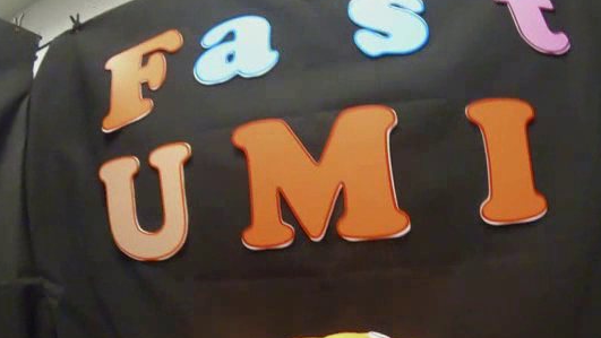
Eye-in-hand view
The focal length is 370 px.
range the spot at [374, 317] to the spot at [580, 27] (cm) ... 107.2
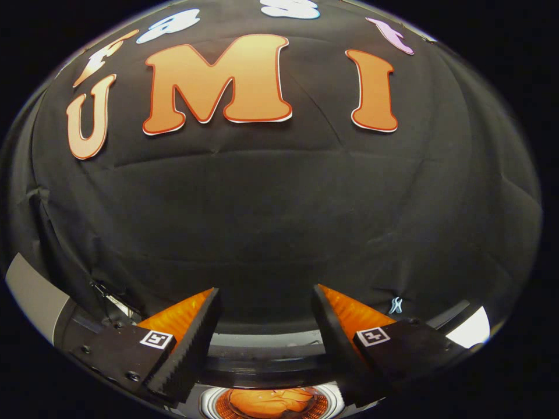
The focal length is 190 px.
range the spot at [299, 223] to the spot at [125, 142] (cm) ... 58.2
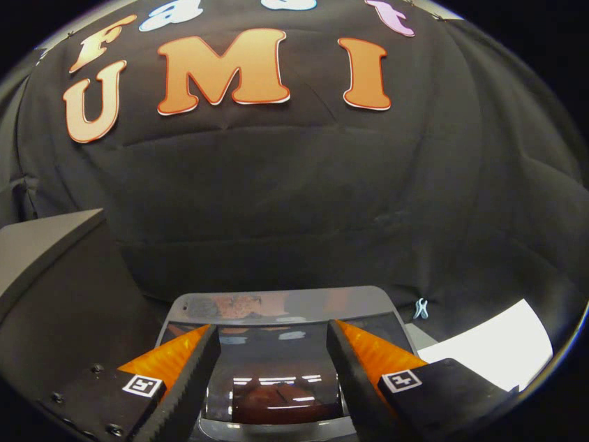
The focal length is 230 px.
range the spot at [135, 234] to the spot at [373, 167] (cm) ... 83.2
